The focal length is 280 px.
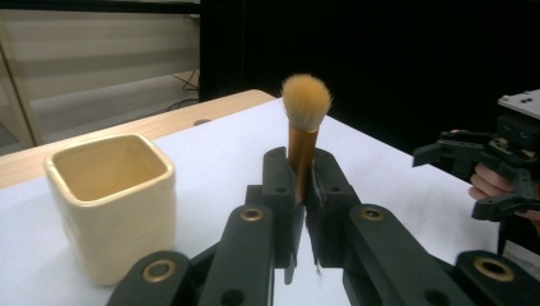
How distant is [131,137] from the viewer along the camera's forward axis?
0.873 feet

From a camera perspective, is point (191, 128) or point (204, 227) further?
point (191, 128)

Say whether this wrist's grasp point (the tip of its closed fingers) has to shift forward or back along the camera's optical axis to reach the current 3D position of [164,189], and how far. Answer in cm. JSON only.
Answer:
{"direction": "forward", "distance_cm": 12.1}

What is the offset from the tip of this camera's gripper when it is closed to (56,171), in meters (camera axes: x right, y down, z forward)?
(-0.174, 0.008, 0.097)

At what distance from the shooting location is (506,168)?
0.303 meters

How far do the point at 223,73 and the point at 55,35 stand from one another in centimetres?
74.8

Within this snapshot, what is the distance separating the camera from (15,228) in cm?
28.0

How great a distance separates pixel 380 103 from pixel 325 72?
272 millimetres

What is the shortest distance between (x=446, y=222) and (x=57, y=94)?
156.4 centimetres

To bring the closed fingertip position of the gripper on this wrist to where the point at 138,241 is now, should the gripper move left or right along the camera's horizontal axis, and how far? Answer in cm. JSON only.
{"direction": "left", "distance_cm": 12.6}

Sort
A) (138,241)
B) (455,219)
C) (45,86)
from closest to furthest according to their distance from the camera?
(138,241) < (455,219) < (45,86)

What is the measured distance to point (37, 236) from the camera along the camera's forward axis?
0.278 m

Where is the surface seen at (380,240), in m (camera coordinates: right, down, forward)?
(0.024, 0.019, 0.059)

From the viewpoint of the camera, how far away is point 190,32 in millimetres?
1708

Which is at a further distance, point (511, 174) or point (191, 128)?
point (191, 128)

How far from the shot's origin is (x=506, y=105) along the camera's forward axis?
305mm

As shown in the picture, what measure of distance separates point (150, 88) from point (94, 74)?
47.3 centimetres

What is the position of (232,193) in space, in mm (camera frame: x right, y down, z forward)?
(-52, 57, 387)

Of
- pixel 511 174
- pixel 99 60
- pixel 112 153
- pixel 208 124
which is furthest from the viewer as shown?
pixel 99 60

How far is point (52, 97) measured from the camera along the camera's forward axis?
136.8 centimetres

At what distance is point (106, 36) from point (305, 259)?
4.819 feet

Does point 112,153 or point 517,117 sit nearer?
point 112,153

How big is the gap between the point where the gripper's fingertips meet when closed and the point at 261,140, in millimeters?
402

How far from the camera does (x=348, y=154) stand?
0.533 m

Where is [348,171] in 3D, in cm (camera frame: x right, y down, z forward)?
(13.9, 3.4, 48.6)

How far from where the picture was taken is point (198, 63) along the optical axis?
6.181 feet

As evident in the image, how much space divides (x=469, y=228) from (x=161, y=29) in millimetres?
1650
